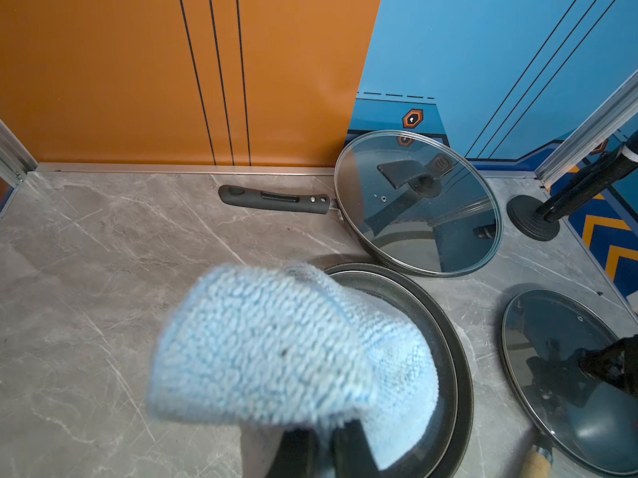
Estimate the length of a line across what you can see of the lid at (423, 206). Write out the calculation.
Physical size ~ 31.0 cm
Edges: (343, 151), (493, 254)
Apparent size = sqrt((493 - 343)**2 + (254 - 151)**2) = 182 px
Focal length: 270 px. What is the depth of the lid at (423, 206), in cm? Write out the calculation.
Depth = focal length * physical size / apparent size = 270 * 31.0 / 182 = 46.0 cm
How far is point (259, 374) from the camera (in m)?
0.069
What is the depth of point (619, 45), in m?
0.499
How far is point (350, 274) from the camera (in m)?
0.437
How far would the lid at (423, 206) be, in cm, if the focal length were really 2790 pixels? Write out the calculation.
Depth = focal length * physical size / apparent size = 2790 * 31.0 / 182 = 475.2 cm
